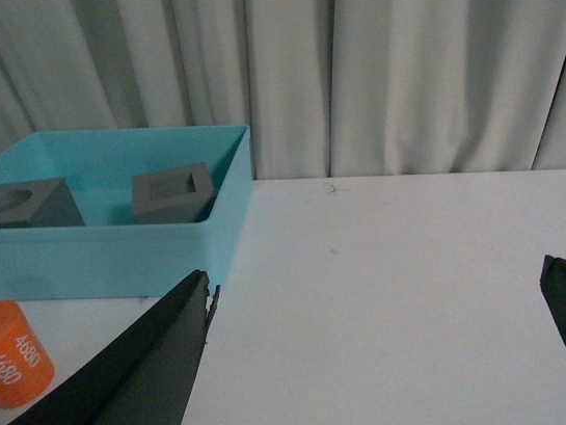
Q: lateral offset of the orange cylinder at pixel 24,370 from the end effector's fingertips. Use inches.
10.0 inches left
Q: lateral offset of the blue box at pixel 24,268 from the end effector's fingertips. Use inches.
12.3 inches left
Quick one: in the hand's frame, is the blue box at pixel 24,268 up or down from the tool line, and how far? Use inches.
8.5 inches down
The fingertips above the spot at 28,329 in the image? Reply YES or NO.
YES
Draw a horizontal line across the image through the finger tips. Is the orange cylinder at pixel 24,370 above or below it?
below
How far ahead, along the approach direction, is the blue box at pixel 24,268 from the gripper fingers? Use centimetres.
23.7 centimetres
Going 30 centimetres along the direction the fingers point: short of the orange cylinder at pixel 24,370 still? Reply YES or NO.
NO
